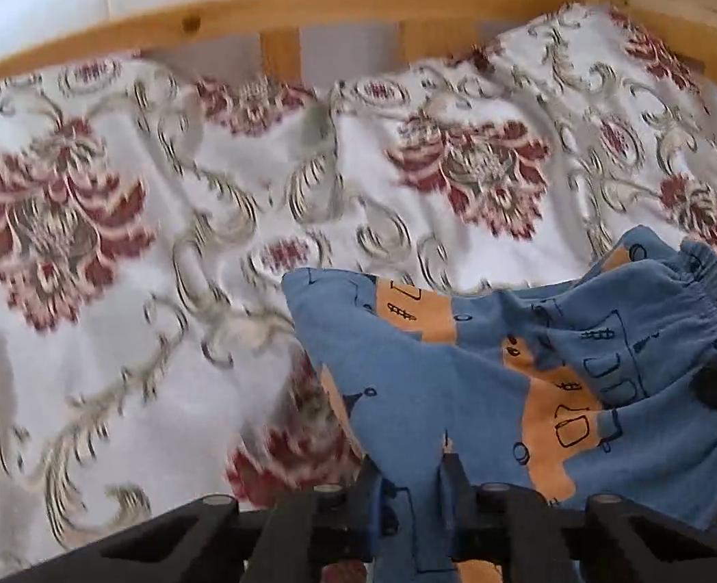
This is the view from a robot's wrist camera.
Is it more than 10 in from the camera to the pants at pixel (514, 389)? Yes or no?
no

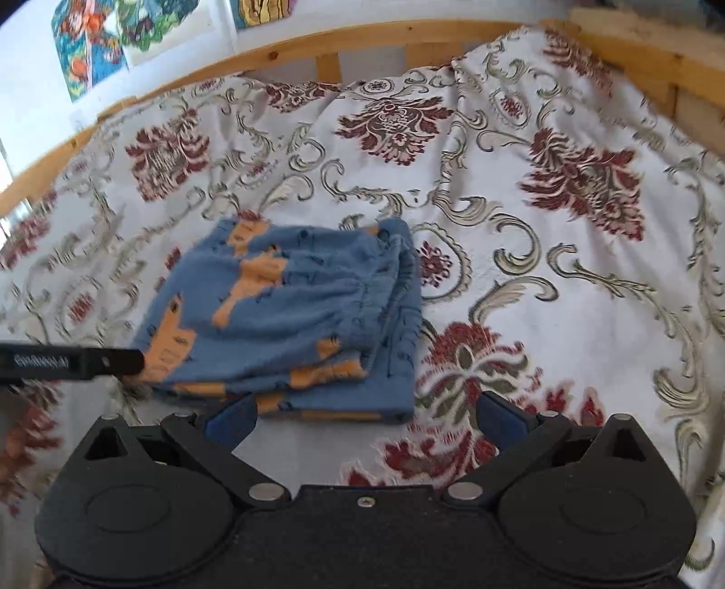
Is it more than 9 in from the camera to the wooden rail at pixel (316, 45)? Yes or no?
yes

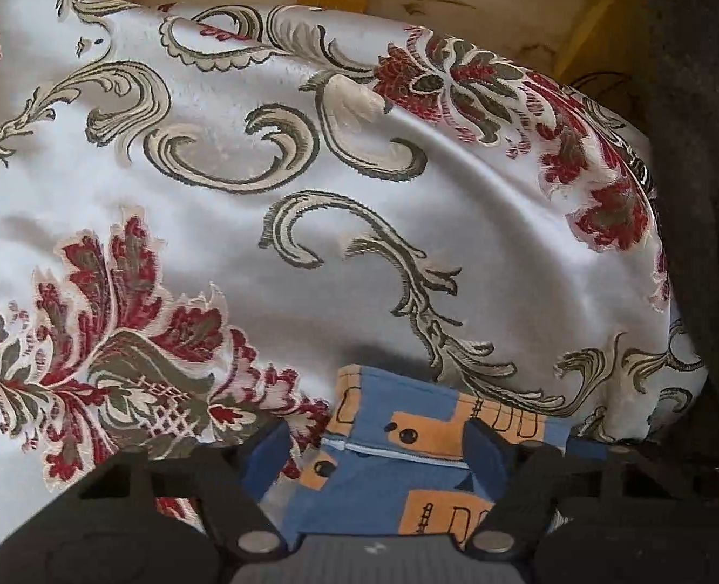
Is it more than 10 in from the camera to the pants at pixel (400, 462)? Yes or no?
no

